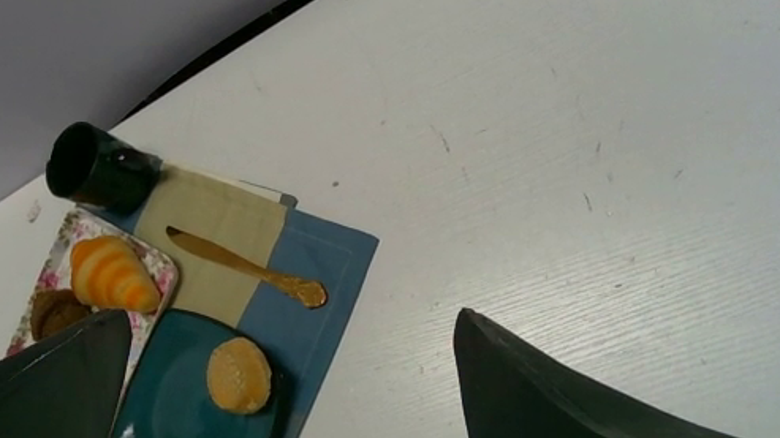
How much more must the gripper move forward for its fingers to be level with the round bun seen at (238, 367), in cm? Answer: Estimated 18.6 cm.
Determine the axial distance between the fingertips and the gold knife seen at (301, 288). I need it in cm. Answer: Roughly 26.8 cm.
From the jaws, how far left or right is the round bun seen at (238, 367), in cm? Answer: Roughly 6.4 cm to the left.
